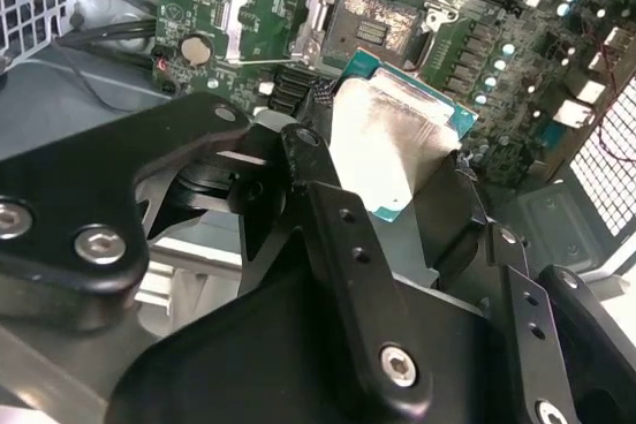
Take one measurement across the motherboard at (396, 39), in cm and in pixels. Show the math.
True span ≈ 32.0 cm
Edge pixels: (157, 39), (630, 39)
Apparent span = 630 − 157 = 473 px
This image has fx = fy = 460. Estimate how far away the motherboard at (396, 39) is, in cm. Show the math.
Depth = focal length × true span ÷ apparent span = 460 × 32.0 ÷ 473 = 31.1 cm
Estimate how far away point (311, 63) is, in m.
0.325
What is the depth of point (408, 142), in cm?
14.2
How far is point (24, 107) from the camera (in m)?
0.283
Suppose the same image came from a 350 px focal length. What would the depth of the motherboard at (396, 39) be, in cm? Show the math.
Depth = focal length × true span ÷ apparent span = 350 × 32.0 ÷ 473 = 23.7 cm
